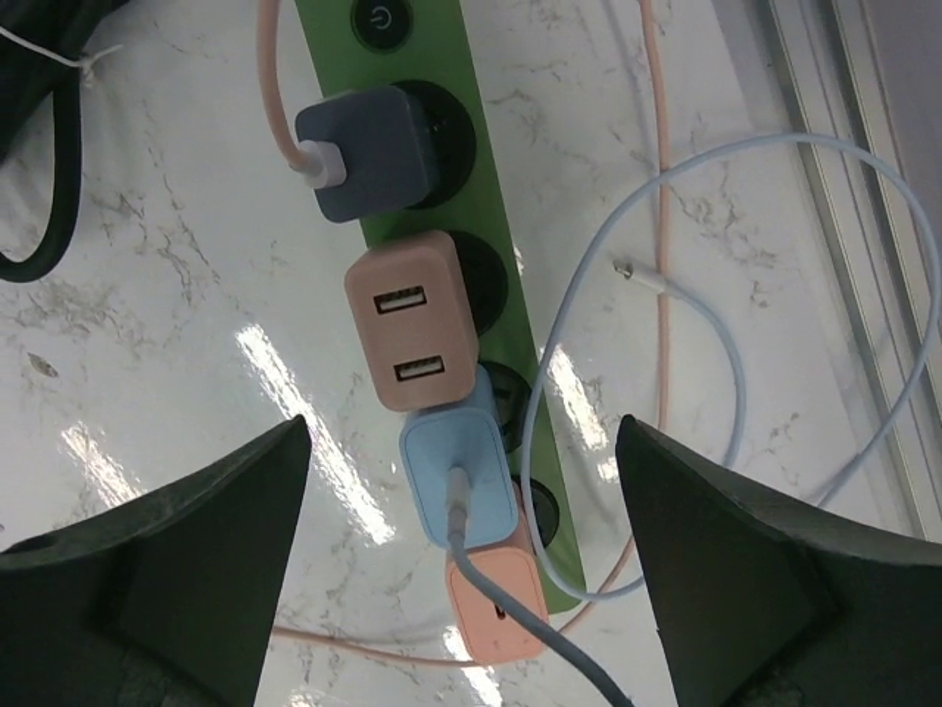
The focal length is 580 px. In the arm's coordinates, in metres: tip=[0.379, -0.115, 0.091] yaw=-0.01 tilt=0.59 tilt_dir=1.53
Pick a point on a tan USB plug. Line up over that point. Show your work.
Tan USB plug: at (414, 339)
Going straight down, the gripper lands at: (460, 427)
Offset right in the image ≈ -0.011 m
Offset up in the image ≈ 0.025 m
Image right, in the arm's axes = (cos(yaw), sin(yaw)) = (cos(-0.01), sin(-0.01)) = (1.000, -0.010)
Image up, in the arm's axes = (-sin(yaw), cos(yaw)) = (0.010, 1.000)
Move = offset right * image right + offset up * image up = -0.011 * (1.000, -0.010) + 0.025 * (0.010, 1.000) = (-0.011, 0.025) m
Target = tip + move = (0.379, -0.115) + (-0.011, 0.025) = (0.368, -0.090) m
Distance to move = sqrt((-0.011)^2 + 0.025^2) = 0.027 m
Lined up before moving (within 0.02 m)? 0.027 >= 0.02, so no
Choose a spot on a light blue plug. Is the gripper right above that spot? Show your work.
Light blue plug: at (459, 475)
Going straight down, the gripper lands at: (460, 427)
Offset right in the image ≈ 0.000 m
Offset up in the image ≈ -0.013 m
Image right, in the arm's axes = (cos(yaw), sin(yaw)) = (cos(-0.01), sin(-0.01)) = (1.000, -0.010)
Image up, in the arm's axes = (-sin(yaw), cos(yaw)) = (0.010, 1.000)
Move = offset right * image right + offset up * image up = 0.000 * (1.000, -0.010) + (-0.013) * (0.010, 1.000) = (0.000, -0.013) m
Target = tip + move = (0.379, -0.115) + (0.000, -0.013) = (0.379, -0.128) m
Distance to move = sqrt(0.000^2 + (-0.013)^2) = 0.013 m
Lined up (within 0.02 m)? 0.013 < 0.02, so yes
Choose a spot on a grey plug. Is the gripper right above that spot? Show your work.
Grey plug: at (370, 148)
Going straight down, the gripper lands at: (460, 427)
Offset right in the image ≈ -0.021 m
Offset up in the image ≈ 0.071 m
Image right, in the arm's axes = (cos(yaw), sin(yaw)) = (cos(-0.01), sin(-0.01)) = (1.000, -0.010)
Image up, in the arm's axes = (-sin(yaw), cos(yaw)) = (0.010, 1.000)
Move = offset right * image right + offset up * image up = -0.021 * (1.000, -0.010) + 0.071 * (0.010, 1.000) = (-0.020, 0.071) m
Target = tip + move = (0.379, -0.115) + (-0.020, 0.071) = (0.359, -0.044) m
Distance to move = sqrt((-0.020)^2 + 0.071^2) = 0.074 m
Lined up (within 0.02 m)? 0.074 >= 0.02, so no
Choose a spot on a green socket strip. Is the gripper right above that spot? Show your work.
Green socket strip: at (434, 44)
Going straight down, the gripper lands at: (460, 427)
Offset right in the image ≈ -0.006 m
Offset up in the image ≈ 0.102 m
Image right, in the arm's axes = (cos(yaw), sin(yaw)) = (cos(-0.01), sin(-0.01)) = (1.000, -0.010)
Image up, in the arm's axes = (-sin(yaw), cos(yaw)) = (0.010, 1.000)
Move = offset right * image right + offset up * image up = -0.006 * (1.000, -0.010) + 0.102 * (0.010, 1.000) = (-0.005, 0.102) m
Target = tip + move = (0.379, -0.115) + (-0.005, 0.102) = (0.374, -0.013) m
Distance to move = sqrt((-0.005)^2 + 0.102^2) = 0.102 m
Lined up (within 0.02 m)? 0.102 >= 0.02, so no
